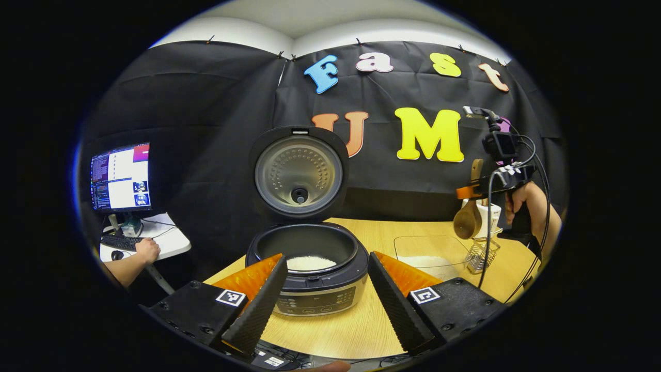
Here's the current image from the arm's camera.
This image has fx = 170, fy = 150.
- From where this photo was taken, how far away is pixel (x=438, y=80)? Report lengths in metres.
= 0.513
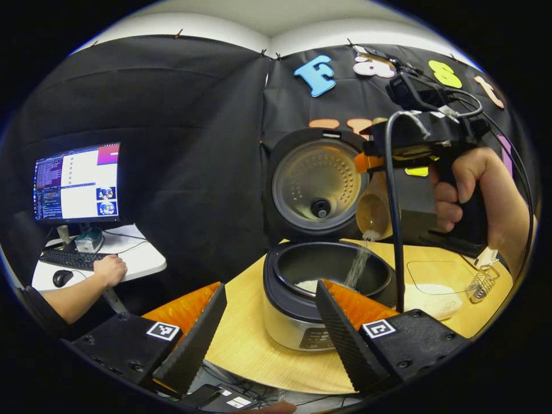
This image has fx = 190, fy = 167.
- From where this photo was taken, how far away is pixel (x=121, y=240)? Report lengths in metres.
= 0.501
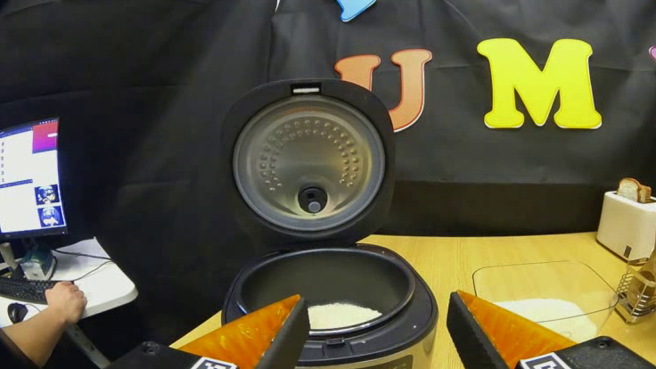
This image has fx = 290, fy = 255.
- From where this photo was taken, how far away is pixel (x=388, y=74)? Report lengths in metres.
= 0.779
